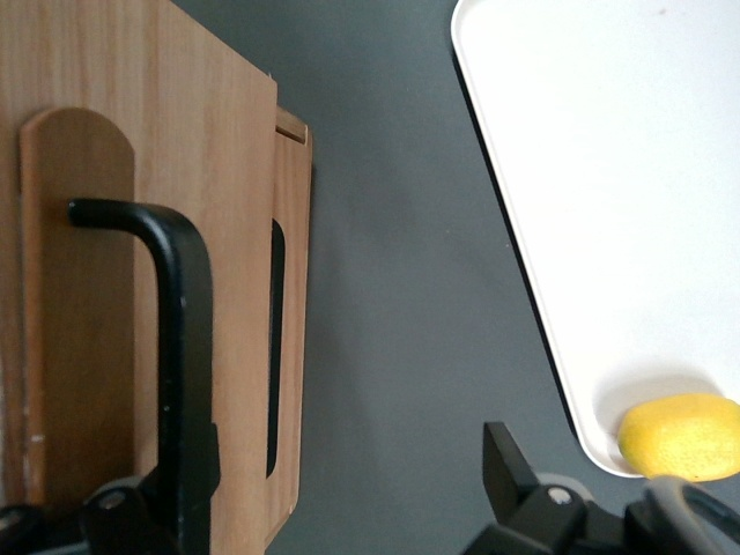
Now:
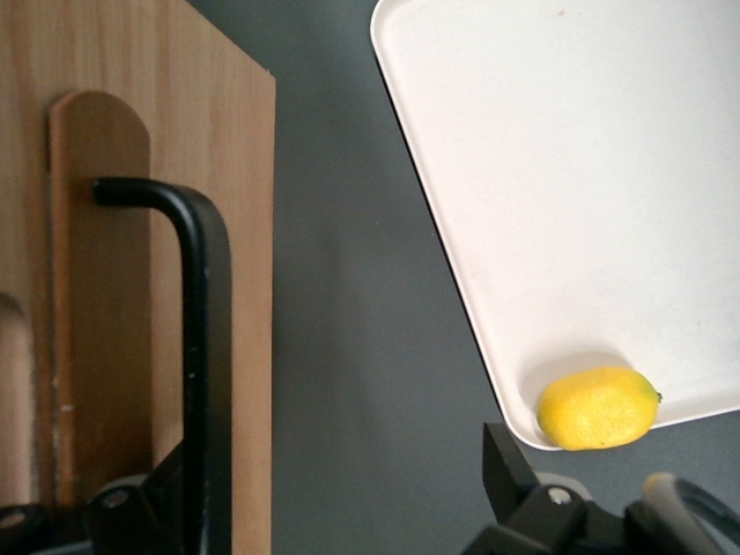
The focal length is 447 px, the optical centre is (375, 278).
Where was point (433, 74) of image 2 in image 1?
[515, 75]
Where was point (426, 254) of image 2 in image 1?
[499, 266]
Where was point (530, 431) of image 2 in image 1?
[605, 456]
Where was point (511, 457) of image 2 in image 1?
on the gripper
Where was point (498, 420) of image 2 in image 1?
[570, 442]
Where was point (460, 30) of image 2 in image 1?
[548, 29]
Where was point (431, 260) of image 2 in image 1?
[505, 272]
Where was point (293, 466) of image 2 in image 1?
[347, 478]
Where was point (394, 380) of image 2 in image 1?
[459, 396]
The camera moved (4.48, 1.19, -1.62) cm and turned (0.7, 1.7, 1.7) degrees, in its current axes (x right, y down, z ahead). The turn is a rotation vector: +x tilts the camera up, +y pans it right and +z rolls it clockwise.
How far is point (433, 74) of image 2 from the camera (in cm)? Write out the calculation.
In image 1: (515, 75)
Lens distortion: small
Corrected for the turn = (515, 75) rotated by (-0.7, -1.7, -1.7) degrees = (494, 79)
Parallax in x = 494 - 433 = 61 px
Pixels from centre = 494 - 375 = 119 px
Depth = (focal length × move right - pixels from centre × move ahead) / parallax = (447 × 4.48 - 119 × (-1.62)) / 61 = (2002.56 - (-192.78)) / 61 = 2195.34 / 61 = 36.0 cm
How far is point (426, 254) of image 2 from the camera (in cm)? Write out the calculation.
In image 1: (499, 266)
Lens distortion: small
Corrected for the turn = (499, 266) rotated by (-0.7, -1.7, -1.7) degrees = (484, 268)
Parallax in x = 484 - 426 = 58 px
Pixels from centre = 484 - 375 = 109 px
Depth = (focal length × move right - pixels from centre × move ahead) / parallax = (447 × 4.48 - 109 × (-1.62)) / 58 = (2002.56 - (-176.58)) / 58 = 2179.14 / 58 = 37.6 cm
